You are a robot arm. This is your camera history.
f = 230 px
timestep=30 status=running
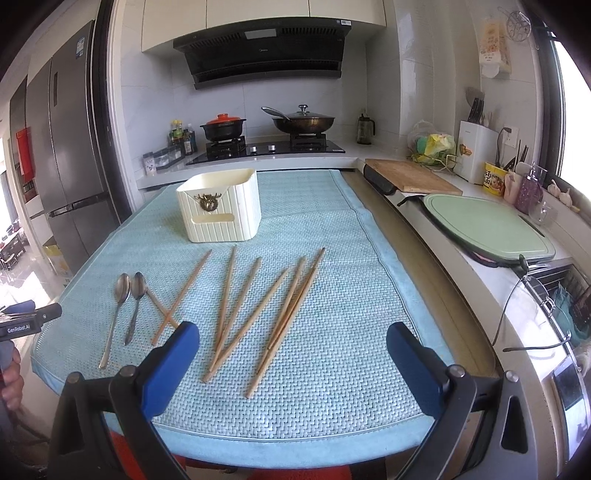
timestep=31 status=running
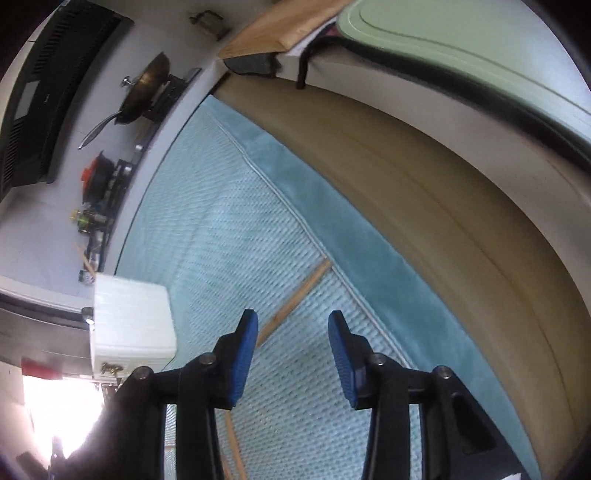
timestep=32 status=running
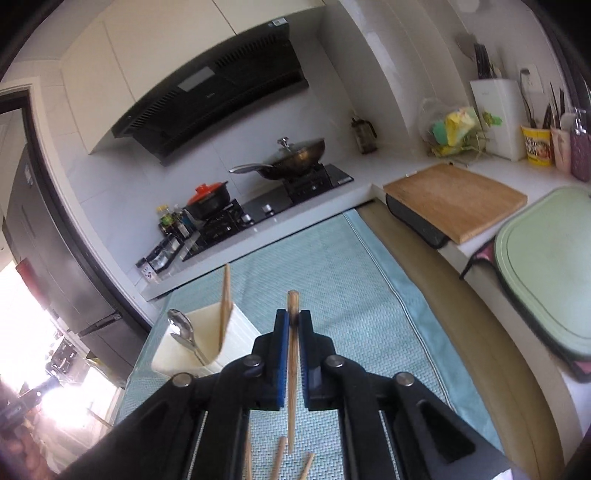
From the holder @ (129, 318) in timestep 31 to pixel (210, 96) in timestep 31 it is 516 millimetres.
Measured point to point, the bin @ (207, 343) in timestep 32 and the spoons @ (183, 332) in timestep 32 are 49 millimetres apart.
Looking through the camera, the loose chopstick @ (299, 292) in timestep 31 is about 164 millimetres away.
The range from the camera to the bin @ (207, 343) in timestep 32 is 370 millimetres.
